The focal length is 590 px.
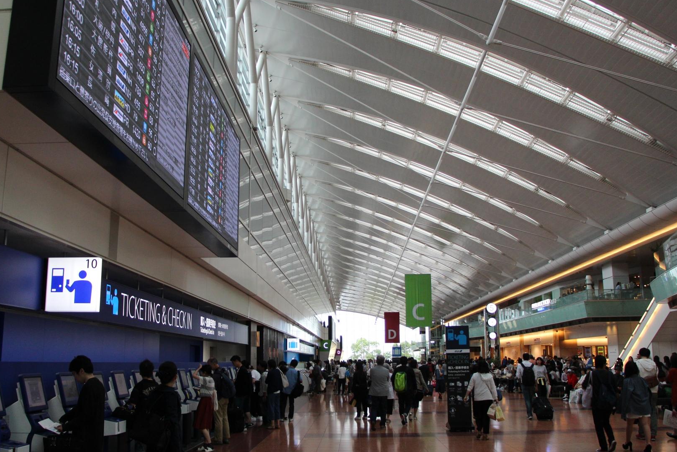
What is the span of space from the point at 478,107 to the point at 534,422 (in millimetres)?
9731

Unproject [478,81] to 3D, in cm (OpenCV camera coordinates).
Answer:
(421, -436, 1797)

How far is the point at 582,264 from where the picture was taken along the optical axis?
33631 millimetres

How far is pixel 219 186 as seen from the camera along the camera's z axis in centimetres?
911

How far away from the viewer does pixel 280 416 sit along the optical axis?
14332 millimetres

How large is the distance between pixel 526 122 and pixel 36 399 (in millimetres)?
16790

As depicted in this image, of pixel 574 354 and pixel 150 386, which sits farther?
pixel 574 354

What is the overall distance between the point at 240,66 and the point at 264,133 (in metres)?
4.74

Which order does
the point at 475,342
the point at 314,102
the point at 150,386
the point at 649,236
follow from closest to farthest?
1. the point at 150,386
2. the point at 314,102
3. the point at 649,236
4. the point at 475,342

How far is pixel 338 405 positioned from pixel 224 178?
44.0 ft

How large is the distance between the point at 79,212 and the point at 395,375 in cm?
915

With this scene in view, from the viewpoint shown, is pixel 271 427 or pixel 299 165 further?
pixel 299 165

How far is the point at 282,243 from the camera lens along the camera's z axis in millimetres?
23994

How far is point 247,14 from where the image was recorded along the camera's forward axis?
57.2 ft

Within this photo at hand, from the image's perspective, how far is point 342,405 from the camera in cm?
2072

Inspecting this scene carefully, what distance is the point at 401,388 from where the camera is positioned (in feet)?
44.6

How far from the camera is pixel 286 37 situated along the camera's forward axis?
1848 cm

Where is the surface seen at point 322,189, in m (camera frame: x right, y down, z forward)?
(-0.97, -2.22, 35.98)

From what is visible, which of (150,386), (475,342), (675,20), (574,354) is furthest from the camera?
(475,342)

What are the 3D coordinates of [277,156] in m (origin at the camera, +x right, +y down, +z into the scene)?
(-2.65, -3.00, 25.44)

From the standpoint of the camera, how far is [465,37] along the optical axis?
15168 mm

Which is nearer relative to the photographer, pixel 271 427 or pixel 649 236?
pixel 271 427

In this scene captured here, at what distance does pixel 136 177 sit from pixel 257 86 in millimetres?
14685
